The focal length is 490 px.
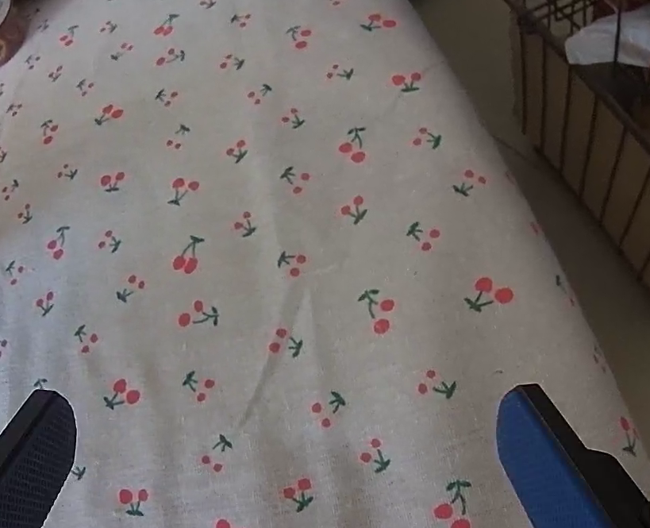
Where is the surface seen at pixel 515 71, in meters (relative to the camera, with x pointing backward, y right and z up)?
(-0.476, 0.168, 0.165)

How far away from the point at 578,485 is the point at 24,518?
90mm

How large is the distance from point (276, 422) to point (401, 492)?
0.054 m

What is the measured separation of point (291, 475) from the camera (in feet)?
0.667

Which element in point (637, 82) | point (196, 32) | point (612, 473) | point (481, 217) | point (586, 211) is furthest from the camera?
point (586, 211)

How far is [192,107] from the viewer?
0.288 metres

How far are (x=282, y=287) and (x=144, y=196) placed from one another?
0.290 ft

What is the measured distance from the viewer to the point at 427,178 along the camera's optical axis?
23.9 cm

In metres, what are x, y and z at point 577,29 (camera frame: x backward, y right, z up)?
(-0.367, 0.182, 0.162)

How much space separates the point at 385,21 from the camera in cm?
28.4

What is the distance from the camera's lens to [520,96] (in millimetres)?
503

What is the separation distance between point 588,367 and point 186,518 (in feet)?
0.519

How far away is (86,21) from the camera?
1.120 feet

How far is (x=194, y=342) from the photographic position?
0.769ft

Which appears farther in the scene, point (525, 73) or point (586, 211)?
point (586, 211)

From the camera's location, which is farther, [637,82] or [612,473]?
[637,82]

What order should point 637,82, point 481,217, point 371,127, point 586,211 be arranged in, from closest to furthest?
point 481,217 → point 371,127 → point 637,82 → point 586,211

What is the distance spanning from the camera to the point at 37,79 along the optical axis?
32.9 cm

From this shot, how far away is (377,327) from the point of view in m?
0.218

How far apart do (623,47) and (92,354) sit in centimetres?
34.4

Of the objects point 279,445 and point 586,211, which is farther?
point 586,211

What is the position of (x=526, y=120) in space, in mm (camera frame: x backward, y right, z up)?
(-521, 191, 132)

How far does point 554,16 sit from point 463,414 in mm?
317
